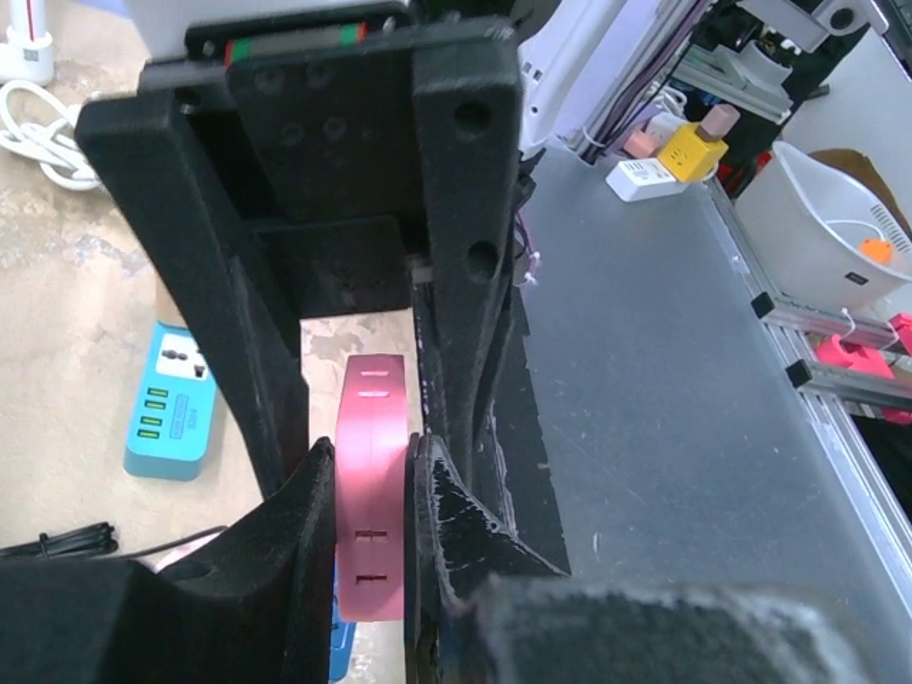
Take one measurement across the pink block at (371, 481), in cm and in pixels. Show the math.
Real size: about 6.5 cm
Edges: (371, 355), (371, 620)
Size in pixels = 620 - 355 = 265 px
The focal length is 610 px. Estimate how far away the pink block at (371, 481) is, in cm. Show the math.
Distance from the camera = focal length * real size / size in pixels = 610 * 6.5 / 265 = 15.0 cm
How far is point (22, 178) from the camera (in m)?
0.496
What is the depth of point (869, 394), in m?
0.789
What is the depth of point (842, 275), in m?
1.080
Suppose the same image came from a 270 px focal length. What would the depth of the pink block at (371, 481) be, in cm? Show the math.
Distance from the camera = focal length * real size / size in pixels = 270 * 6.5 / 265 = 6.6 cm
